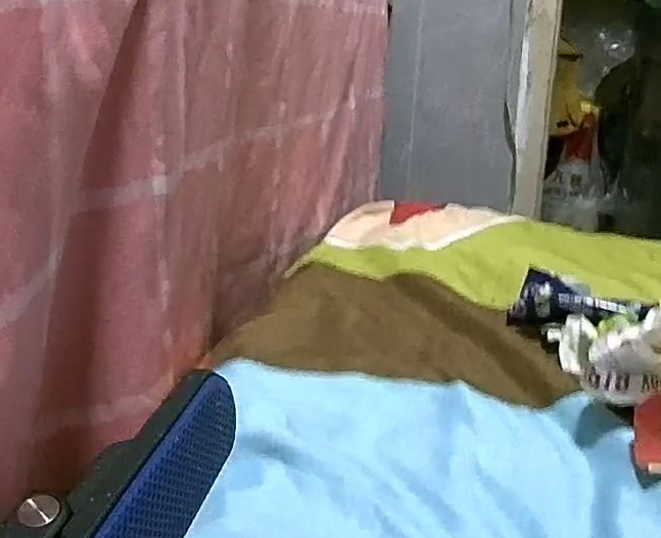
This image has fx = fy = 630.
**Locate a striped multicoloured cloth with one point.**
(449,521)

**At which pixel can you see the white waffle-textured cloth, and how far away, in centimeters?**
No white waffle-textured cloth in view, so I can't say.

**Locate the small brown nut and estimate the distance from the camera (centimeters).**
I don't see the small brown nut anywhere in the frame.

